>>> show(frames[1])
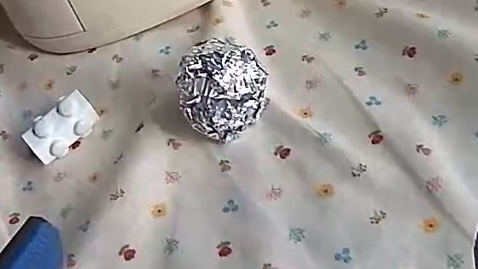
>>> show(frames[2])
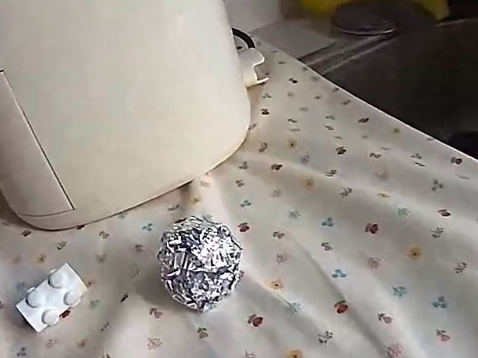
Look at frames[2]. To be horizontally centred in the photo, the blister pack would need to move right.
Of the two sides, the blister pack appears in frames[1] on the left.
